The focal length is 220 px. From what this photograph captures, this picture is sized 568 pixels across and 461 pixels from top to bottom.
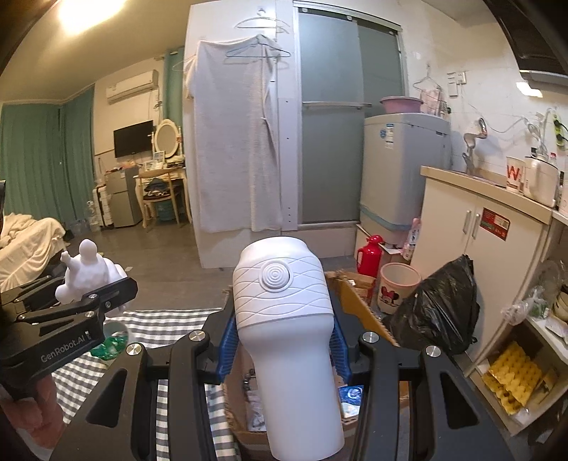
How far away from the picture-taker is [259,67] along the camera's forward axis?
1.045 metres

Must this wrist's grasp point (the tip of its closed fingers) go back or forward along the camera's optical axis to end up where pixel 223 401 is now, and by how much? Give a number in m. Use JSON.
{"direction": "forward", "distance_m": 0.079}

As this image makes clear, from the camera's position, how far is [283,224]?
5.060 feet

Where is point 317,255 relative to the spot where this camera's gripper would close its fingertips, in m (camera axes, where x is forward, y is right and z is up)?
(1.540, 0.261, -0.095)

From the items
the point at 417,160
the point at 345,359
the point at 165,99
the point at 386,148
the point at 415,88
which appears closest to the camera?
the point at 345,359

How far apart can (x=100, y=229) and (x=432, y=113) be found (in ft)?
13.447

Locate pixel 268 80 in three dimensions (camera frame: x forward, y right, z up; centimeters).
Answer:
(109.2, -9.6, 96.9)

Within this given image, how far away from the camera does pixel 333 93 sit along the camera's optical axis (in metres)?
1.236

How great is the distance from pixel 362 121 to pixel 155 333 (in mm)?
1616

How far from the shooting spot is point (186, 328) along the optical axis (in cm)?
31.2

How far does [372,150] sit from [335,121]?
1.061 feet

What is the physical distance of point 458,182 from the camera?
0.686 meters

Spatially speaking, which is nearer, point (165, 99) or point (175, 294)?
point (175, 294)

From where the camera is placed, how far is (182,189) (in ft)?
7.863

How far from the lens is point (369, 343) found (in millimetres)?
72

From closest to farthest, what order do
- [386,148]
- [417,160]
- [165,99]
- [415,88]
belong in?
[417,160], [386,148], [415,88], [165,99]

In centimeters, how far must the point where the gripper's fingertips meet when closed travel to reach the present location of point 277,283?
5.6

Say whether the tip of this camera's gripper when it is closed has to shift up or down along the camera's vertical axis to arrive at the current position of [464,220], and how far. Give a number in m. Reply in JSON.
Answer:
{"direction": "up", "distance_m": 0.109}

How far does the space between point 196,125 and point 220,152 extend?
0.235m

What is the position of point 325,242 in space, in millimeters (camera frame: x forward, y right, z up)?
(1638, 316, -36)

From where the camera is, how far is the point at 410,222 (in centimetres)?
109.5

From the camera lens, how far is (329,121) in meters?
1.308

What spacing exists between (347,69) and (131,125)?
285.1 centimetres

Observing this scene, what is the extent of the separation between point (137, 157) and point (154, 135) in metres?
0.426

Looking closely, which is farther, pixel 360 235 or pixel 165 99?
pixel 165 99

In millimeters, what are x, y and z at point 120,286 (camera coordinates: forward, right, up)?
(134, -128, -38)

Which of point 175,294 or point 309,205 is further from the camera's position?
point 309,205
